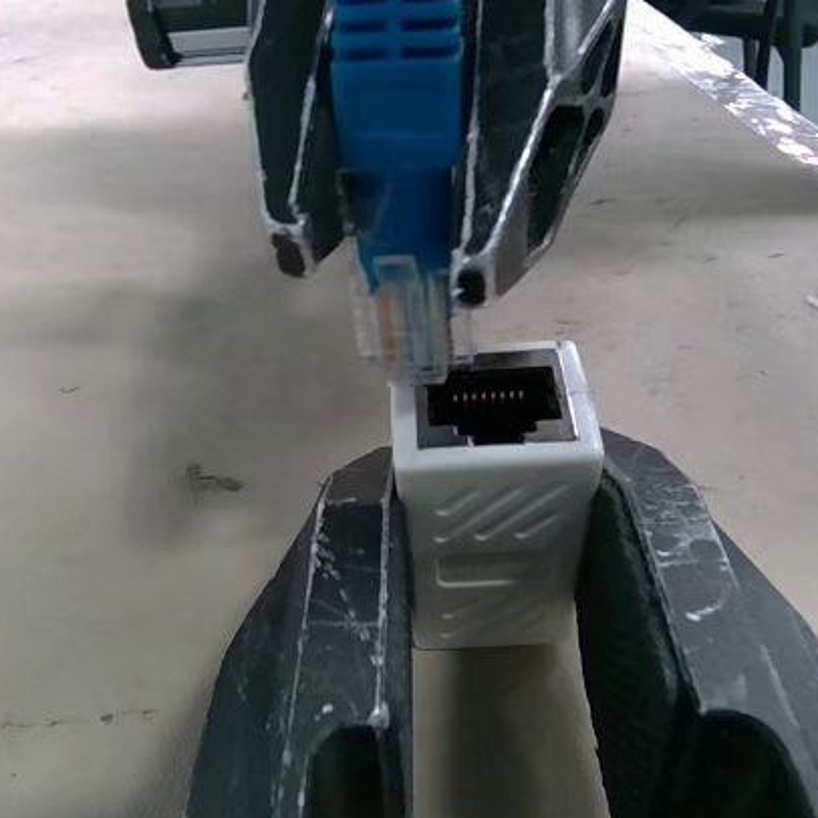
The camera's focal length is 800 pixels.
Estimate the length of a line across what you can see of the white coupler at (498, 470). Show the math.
Real size ≈ 3.4 cm
Edges: (484, 353), (520, 645)
Apparent size = √((520 − 484)² + (645 − 353)²) = 294 px
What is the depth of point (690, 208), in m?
0.173
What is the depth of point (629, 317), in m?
0.141
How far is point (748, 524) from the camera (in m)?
0.108
